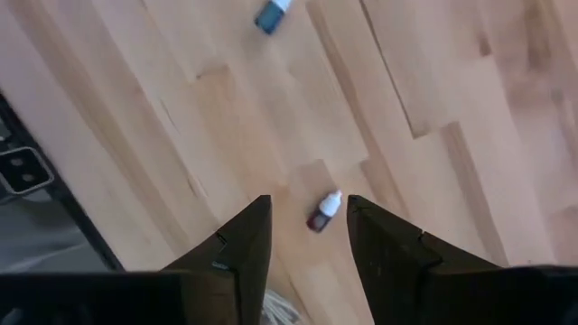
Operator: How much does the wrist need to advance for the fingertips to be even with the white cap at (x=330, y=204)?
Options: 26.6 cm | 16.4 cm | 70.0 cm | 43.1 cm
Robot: 16.4 cm
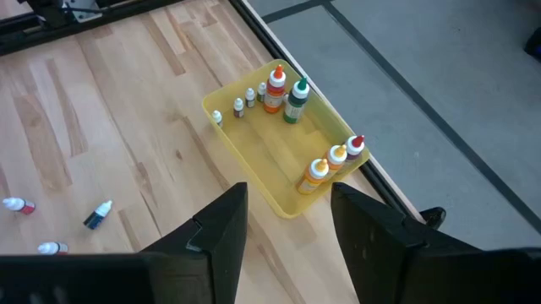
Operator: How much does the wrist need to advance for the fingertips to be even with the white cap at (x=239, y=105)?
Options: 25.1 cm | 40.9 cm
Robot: 40.9 cm
